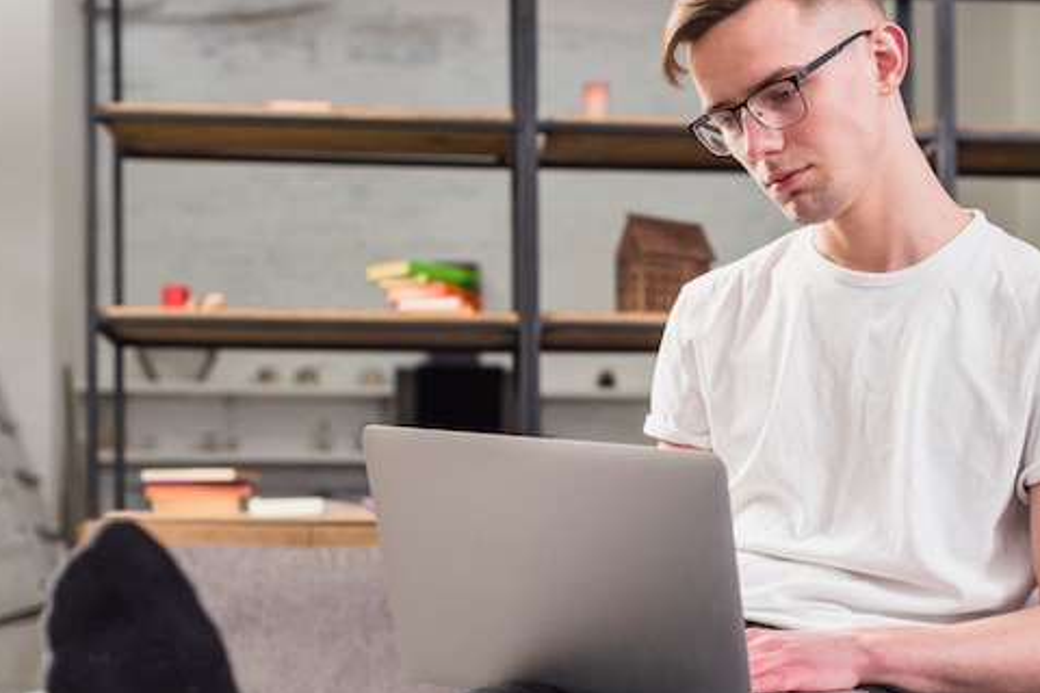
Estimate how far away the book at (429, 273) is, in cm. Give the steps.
Edge pixels: (366, 267), (480, 278)
Real size: about 24.9 cm
Size in the image = sqrt((480 - 366)^2 + (278 - 267)^2) = 115 px
Focal length: about 1750 px
Depth = focal length * real size / size in the image = 1750 * 24.9 / 115 = 378.9 cm
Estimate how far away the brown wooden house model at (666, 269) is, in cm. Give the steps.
Edge pixels: (615, 259), (716, 259)
Real size: about 22.6 cm
Size in the image = 716 - 615 = 101 px
Depth = focal length * real size / size in the image = 1750 * 22.6 / 101 = 391.6 cm
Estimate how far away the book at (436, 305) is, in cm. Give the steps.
Edge pixels: (393, 304), (473, 305)
Real size: about 17.4 cm
Size in the image = sqrt((473 - 393)^2 + (305 - 304)^2) = 80 px
Depth = focal length * real size / size in the image = 1750 * 17.4 / 80 = 380.6 cm
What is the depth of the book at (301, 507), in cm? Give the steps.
Edge pixels: (246, 507), (372, 508)
Real size: about 26.0 cm
Size in the image = sqrt((372 - 246)^2 + (508 - 507)^2) = 126 px
Depth = focal length * real size / size in the image = 1750 * 26.0 / 126 = 361.1 cm
